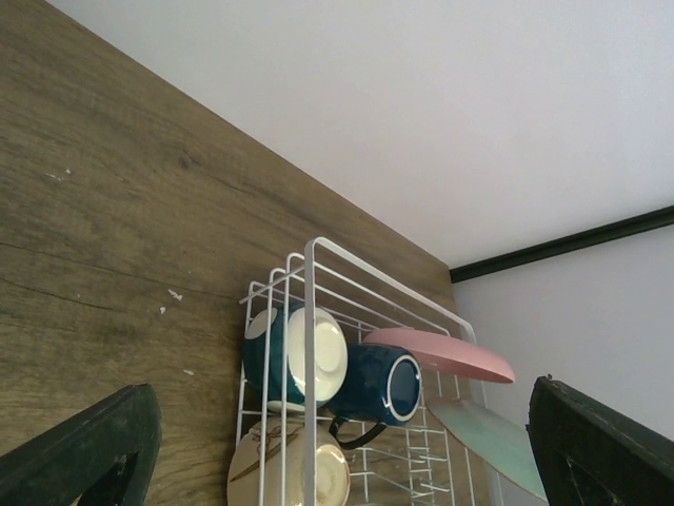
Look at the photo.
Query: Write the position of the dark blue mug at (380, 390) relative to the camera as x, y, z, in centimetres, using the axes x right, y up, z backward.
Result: (4.1, -14.0, -43.0)
